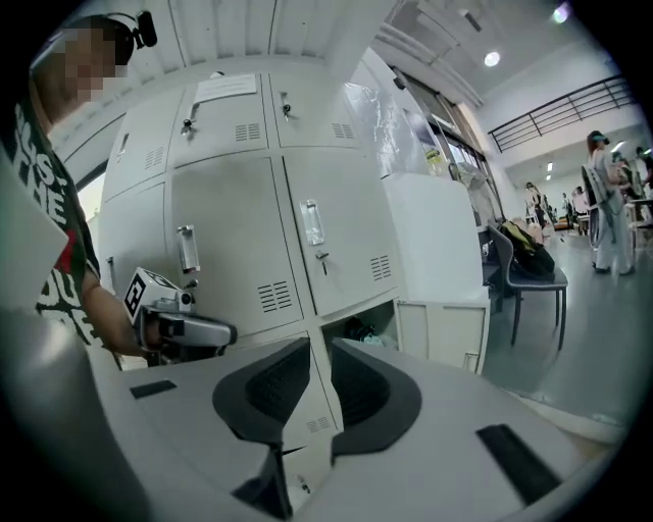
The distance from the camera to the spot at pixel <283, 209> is 13.8 in.
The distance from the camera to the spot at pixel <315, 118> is 15.1 in.
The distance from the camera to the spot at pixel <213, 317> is 11.5 in.
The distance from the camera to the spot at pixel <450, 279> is 18.5 in.
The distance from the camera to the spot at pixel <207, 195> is 11.7 in.
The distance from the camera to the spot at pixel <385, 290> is 16.7 in.
